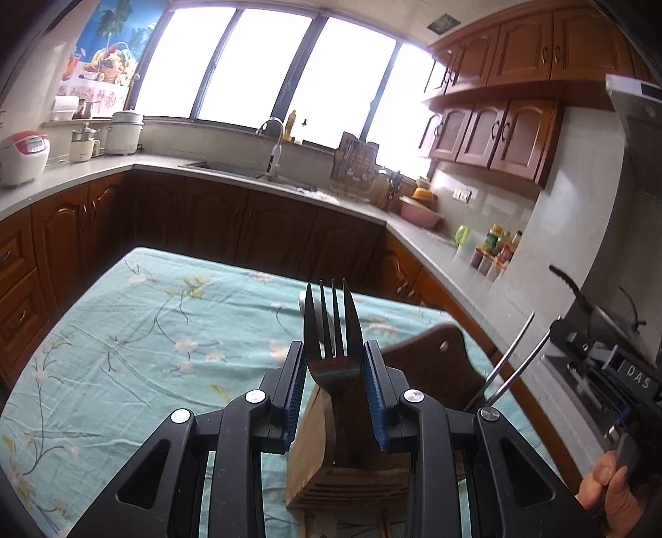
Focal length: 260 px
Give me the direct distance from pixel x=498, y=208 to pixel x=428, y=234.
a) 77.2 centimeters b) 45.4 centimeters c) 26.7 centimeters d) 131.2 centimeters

b) 45.4 centimeters

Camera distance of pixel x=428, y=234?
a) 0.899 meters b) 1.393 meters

b) 1.393 meters

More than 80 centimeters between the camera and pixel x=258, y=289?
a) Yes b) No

b) No

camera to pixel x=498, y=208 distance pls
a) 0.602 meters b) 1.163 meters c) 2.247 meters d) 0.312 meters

b) 1.163 meters

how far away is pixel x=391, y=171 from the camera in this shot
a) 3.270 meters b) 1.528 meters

b) 1.528 meters

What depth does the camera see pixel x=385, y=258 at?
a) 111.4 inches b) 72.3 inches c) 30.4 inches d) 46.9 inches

d) 46.9 inches

